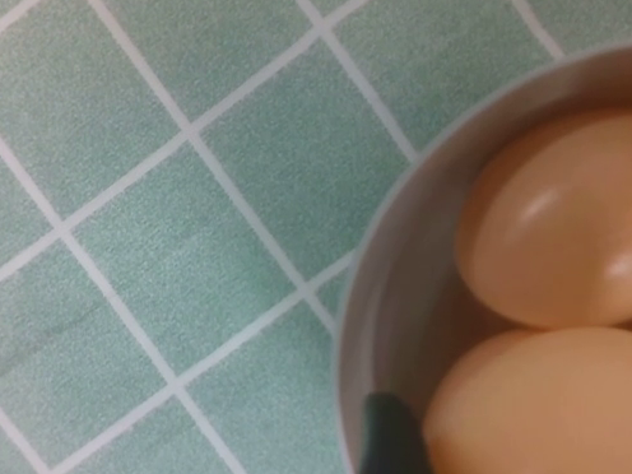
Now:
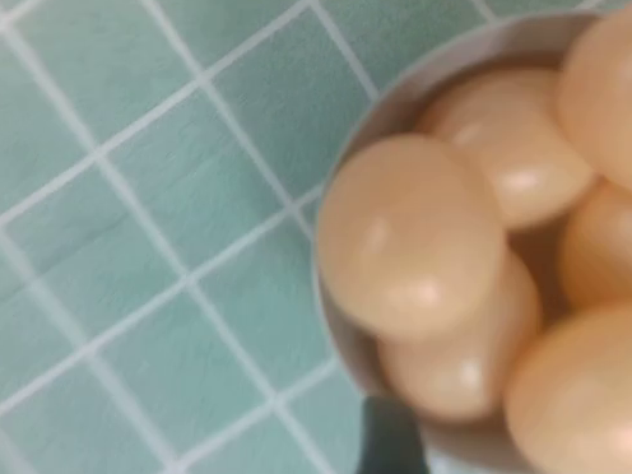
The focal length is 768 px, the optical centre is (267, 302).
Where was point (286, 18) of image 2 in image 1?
[291, 54]
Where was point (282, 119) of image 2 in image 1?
[290, 179]
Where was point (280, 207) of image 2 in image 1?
[291, 289]
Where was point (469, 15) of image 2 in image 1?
[526, 42]
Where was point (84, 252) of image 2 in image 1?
[45, 353]
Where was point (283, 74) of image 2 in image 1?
[290, 124]
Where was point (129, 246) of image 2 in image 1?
[101, 344]
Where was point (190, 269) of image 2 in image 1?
[178, 371]
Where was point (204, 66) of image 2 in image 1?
[192, 117]
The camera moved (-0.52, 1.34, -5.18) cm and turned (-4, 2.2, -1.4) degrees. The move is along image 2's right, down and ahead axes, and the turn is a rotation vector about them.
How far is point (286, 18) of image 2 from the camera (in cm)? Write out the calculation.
Same point in image 1: (291, 54)
Lens distortion: small
Without the rotation = (291, 54) rotated by (4, -2.2, 1.4) degrees = (269, -6)
Disparity in y = -6 - 18 = -24 px
Pixels from centre = -6 - 302 = -308 px
Depth = (focal length * move down - pixels from centre * move ahead) / disparity = (768 * 1.34 - (-308) * (-5.18)) / (-24) = (1029.12 - 1595.44) / (-24) = -566.32 / (-24) = 23.6 cm
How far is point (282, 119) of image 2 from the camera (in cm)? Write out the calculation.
Same point in image 1: (290, 179)
Lens distortion: small
Without the rotation = (290, 179) rotated by (4, -2.2, 1.4) degrees = (264, 124)
Disparity in x = 264 - 282 = -18 px
Pixels from centre = 264 - 267 = -3 px
Depth = (focal length * move right - pixels from centre * move ahead) / disparity = (768 * (-0.52) - (-3) * (-5.18)) / (-18) = (-399.36 - 15.54) / (-18) = -414.9 / (-18) = 23.0 cm
